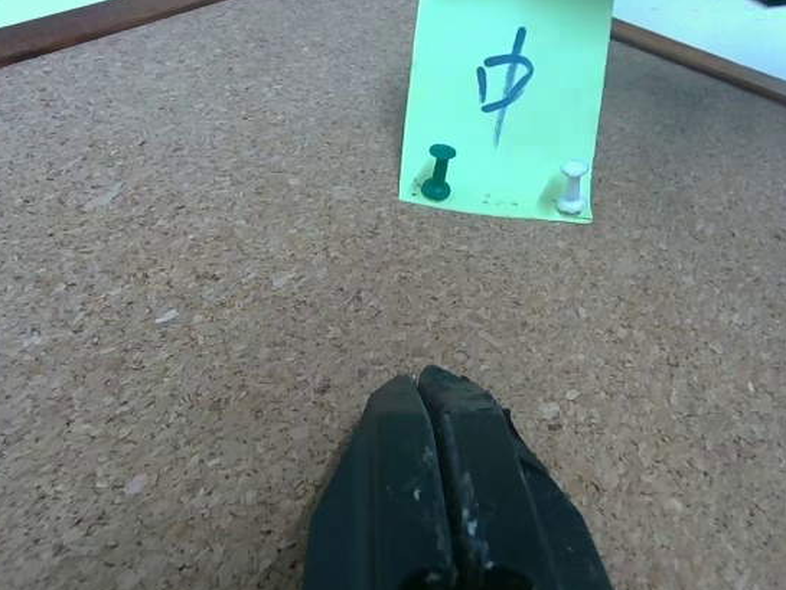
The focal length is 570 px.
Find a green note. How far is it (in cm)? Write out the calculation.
Position in the image: (508, 68)
Edges: (410, 91), (599, 110)
Span in pixels = sqrt((599 - 410)**2 + (110 - 91)**2) = 190 px
True span ~ 5.3 cm
Distance from the camera = focal length * true span / span in pixels = 570 * 5.3 / 190 = 15.9 cm
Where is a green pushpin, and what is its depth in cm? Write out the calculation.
Position in the image: (437, 189)
Edges: (435, 199), (441, 145)
Span in pixels = sqrt((441 - 435)**2 + (199 - 145)**2) = 54 px
True span ~ 1.4 cm
Distance from the camera = focal length * true span / span in pixels = 570 * 1.4 / 54 = 14.8 cm
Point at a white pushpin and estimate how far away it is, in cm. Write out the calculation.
Position in the image: (571, 204)
Edges: (572, 160), (572, 214)
Span in pixels = 214 - 160 = 54 px
True span ~ 1.4 cm
Distance from the camera = focal length * true span / span in pixels = 570 * 1.4 / 54 = 14.8 cm
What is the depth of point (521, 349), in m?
0.12
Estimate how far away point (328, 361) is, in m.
0.11
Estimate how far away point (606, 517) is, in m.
0.10
